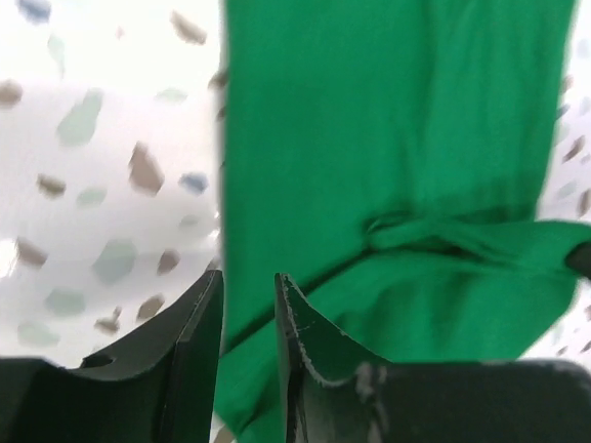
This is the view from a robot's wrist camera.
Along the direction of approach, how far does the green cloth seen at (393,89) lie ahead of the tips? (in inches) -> approximately 3.9 inches
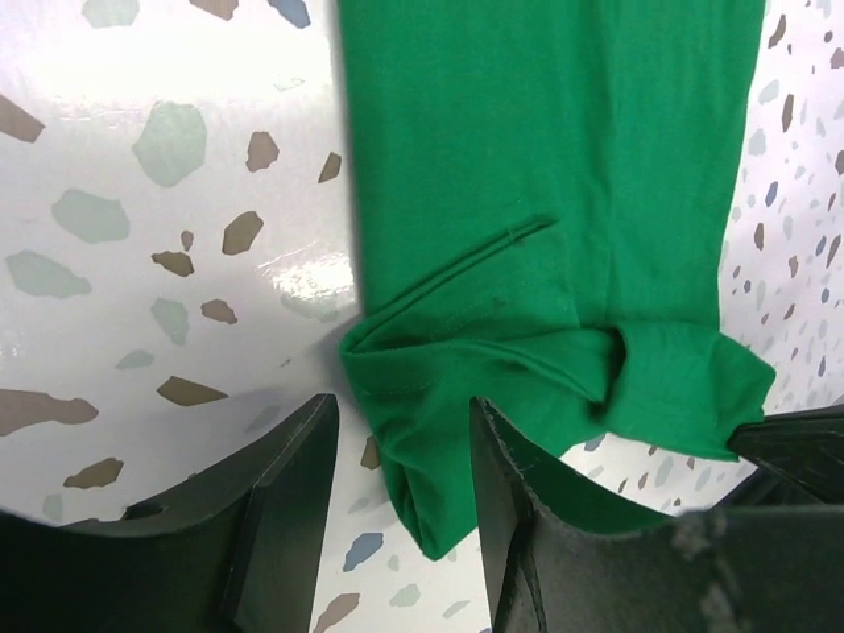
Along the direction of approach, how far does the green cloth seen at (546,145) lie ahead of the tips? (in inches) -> approximately 3.8 inches
